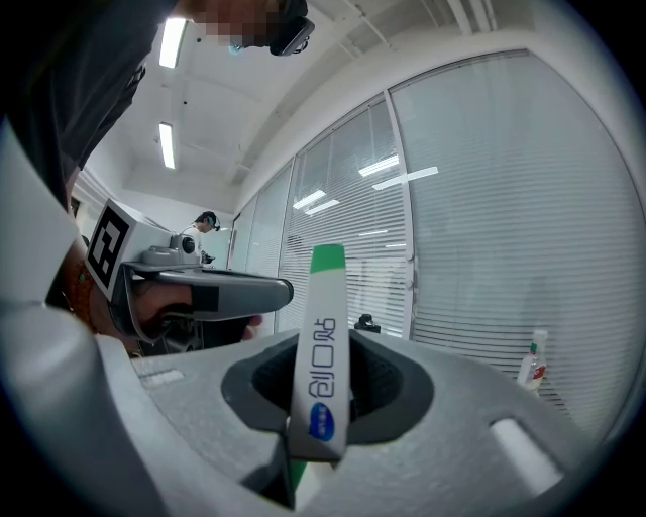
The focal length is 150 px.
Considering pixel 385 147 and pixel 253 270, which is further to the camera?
pixel 253 270

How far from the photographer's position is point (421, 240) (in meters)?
0.552

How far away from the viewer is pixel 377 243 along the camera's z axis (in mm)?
708

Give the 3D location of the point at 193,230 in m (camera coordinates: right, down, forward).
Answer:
(-1.525, -0.286, 1.443)

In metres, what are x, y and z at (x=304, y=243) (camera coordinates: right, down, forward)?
(-0.150, -0.088, 1.173)

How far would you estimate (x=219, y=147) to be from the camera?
2.469 meters

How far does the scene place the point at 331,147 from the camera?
1.118 metres

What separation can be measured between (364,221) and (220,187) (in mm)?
4583

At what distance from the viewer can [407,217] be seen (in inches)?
23.60

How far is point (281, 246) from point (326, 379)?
146.8 cm

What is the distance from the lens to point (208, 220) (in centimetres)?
168.4

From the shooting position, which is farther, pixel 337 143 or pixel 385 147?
pixel 337 143

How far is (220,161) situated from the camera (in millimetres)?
2853

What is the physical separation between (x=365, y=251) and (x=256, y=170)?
122.02 inches

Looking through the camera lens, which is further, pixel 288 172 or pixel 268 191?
pixel 268 191

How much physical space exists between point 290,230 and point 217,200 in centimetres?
373.5

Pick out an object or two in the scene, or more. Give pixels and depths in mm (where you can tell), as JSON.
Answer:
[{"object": "small bottle", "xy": [532, 369]}, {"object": "small package", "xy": [321, 343], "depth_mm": 76}]

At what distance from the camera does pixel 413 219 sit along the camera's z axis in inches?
23.09
